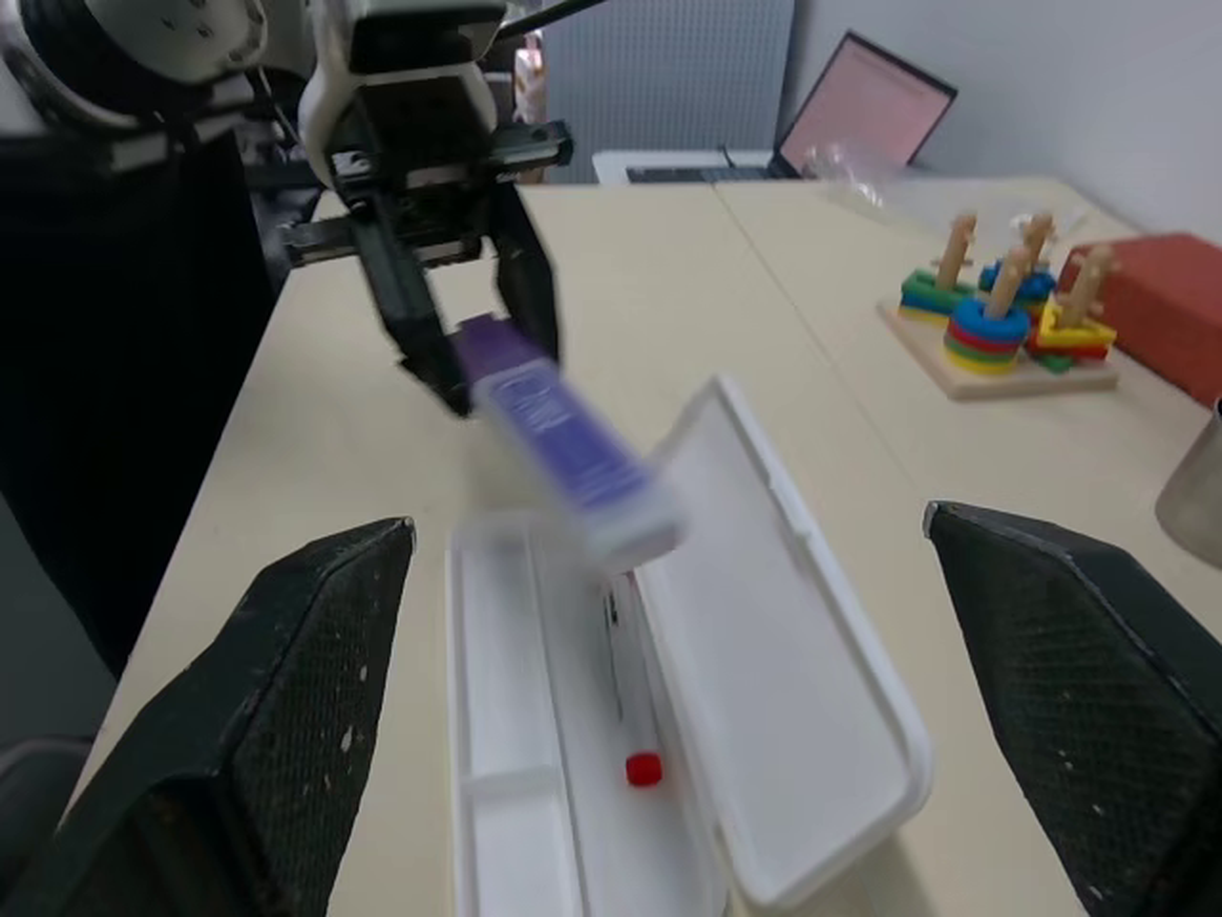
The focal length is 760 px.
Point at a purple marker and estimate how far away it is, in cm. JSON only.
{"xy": [617, 507], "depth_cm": 19.2}
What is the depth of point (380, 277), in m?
0.225
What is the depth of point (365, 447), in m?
0.426
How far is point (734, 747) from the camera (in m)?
0.265
